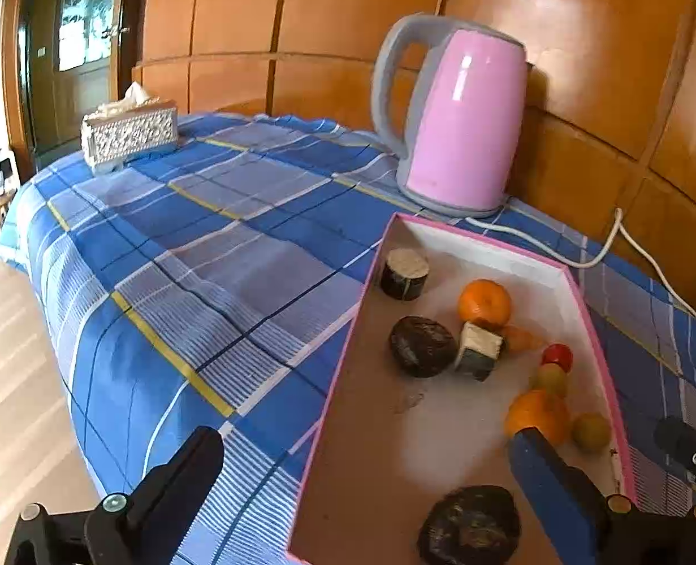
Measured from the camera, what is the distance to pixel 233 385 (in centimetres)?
19.4

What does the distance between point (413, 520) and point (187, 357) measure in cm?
16.5

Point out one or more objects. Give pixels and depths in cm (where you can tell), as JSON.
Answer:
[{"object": "pink kettle", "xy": [459, 120], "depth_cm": 34.8}, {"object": "cut wedge", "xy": [479, 351], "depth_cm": 19.9}, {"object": "dark cut cylinder", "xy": [404, 273], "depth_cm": 25.7}, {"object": "yellow-green fruit", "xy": [550, 379], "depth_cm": 19.8}, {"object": "pink-rimmed tray", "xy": [338, 385]}, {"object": "blue checked cloth", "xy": [188, 272], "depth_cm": 27.2}]

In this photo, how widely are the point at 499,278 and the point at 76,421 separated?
1.388ft

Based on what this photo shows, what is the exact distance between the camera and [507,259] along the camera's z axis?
31.9 centimetres

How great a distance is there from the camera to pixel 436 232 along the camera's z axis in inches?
12.91

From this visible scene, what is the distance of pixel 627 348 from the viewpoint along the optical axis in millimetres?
272

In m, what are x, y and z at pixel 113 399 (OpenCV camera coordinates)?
(-0.168, 0.076, 0.195)

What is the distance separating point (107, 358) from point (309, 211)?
0.26 metres

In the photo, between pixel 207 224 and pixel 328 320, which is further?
pixel 207 224

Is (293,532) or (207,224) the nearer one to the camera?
(293,532)

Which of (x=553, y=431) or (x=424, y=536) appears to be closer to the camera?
(x=424, y=536)

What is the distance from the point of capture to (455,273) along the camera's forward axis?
310 millimetres

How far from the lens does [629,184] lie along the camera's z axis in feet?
1.30

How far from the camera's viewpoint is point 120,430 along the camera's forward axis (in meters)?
0.19

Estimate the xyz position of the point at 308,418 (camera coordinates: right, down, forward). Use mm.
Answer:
(-22, 74, 180)

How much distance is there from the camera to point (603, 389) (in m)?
0.19

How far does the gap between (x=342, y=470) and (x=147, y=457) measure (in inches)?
4.99
